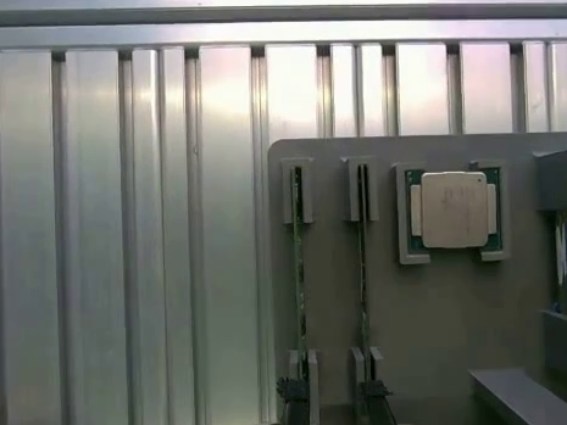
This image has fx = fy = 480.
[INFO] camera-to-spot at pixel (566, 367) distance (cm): 26
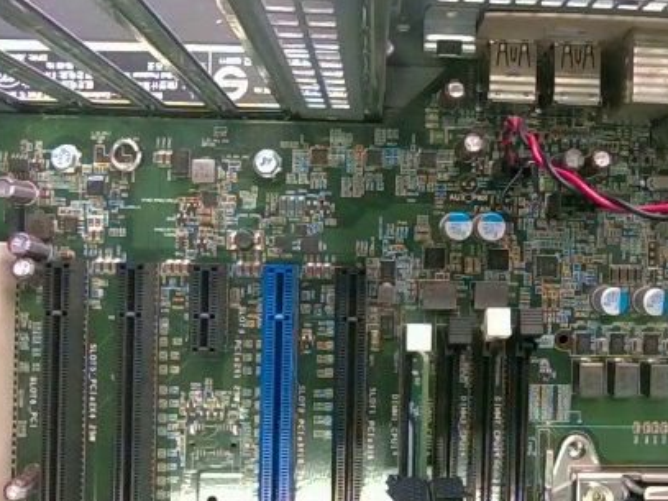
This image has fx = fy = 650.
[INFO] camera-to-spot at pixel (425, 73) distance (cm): 19
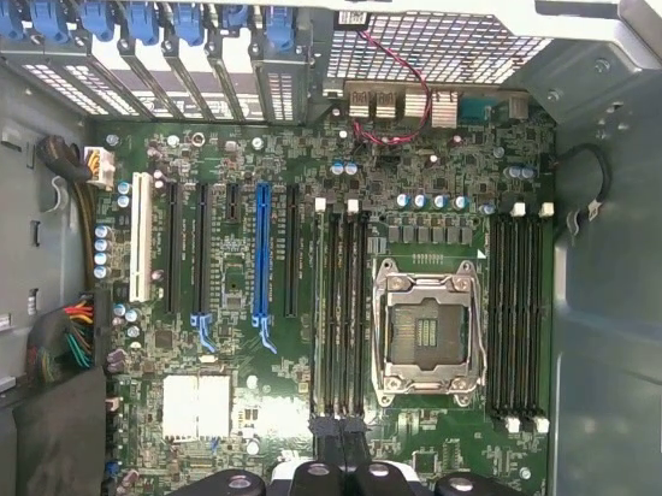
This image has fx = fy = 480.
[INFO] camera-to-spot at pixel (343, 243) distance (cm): 33
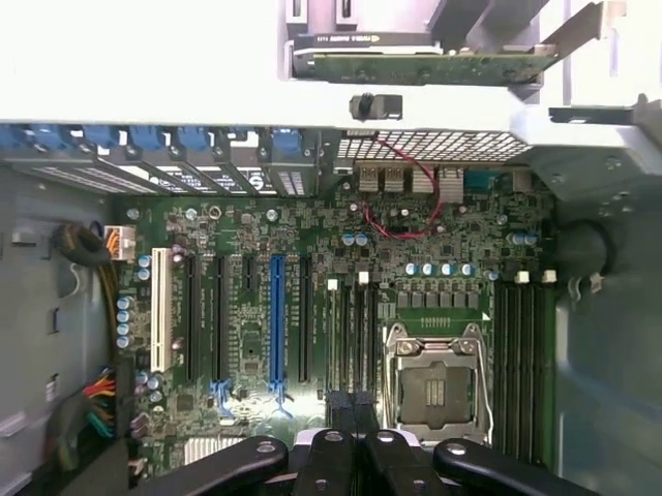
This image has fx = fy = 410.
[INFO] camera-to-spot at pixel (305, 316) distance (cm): 29
